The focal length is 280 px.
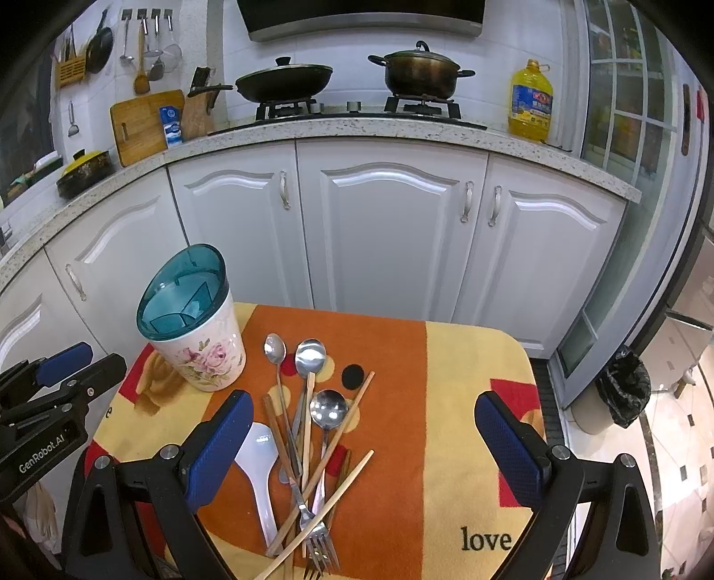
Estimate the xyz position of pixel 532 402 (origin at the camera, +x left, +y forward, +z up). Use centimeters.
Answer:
(-21.8, 28.5, -10.8)

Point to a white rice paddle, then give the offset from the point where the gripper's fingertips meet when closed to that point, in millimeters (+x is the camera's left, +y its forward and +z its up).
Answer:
(259, 464), offset (104, 111, -115)

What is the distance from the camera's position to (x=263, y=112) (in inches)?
28.58

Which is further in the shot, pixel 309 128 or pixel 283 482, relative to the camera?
pixel 309 128

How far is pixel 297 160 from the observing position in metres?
0.574

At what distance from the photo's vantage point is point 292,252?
764 mm

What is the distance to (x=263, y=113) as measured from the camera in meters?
0.730

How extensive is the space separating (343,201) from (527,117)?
77.1 cm

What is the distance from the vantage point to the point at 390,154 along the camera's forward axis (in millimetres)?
531

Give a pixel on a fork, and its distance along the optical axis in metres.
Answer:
(320, 549), 0.173 metres

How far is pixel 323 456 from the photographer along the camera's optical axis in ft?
0.800

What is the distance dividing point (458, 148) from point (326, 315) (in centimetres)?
45.5

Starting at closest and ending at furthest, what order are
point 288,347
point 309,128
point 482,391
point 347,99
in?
1. point 482,391
2. point 288,347
3. point 309,128
4. point 347,99

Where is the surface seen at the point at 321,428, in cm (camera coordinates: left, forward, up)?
(4.1, 27.5, -12.0)

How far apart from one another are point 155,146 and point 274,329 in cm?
102.8

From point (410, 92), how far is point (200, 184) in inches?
26.40

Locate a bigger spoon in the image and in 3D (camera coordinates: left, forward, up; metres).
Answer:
(311, 355), at (0.058, 0.331, -0.047)

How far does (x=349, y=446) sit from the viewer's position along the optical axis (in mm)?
261

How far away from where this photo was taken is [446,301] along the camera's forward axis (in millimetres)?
787

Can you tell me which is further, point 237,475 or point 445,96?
point 445,96

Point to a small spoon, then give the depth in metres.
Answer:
[276, 348], 0.340 metres
